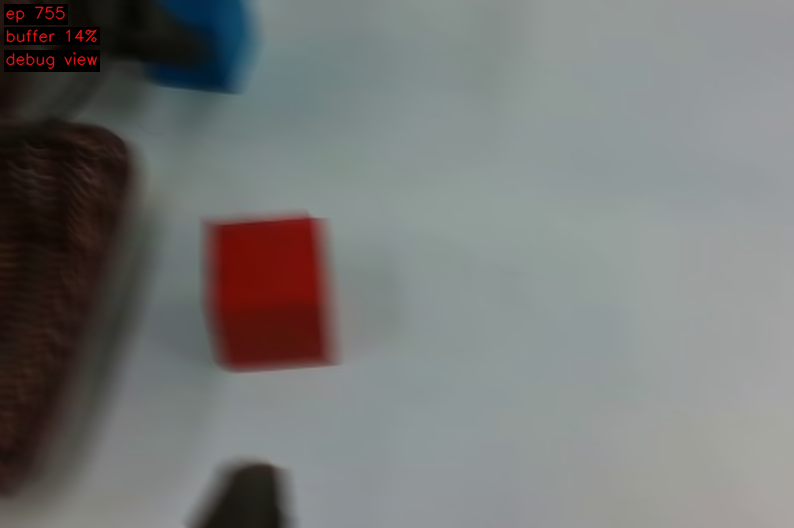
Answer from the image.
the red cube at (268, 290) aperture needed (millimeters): 50
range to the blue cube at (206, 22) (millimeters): 554
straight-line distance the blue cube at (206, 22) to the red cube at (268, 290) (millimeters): 189
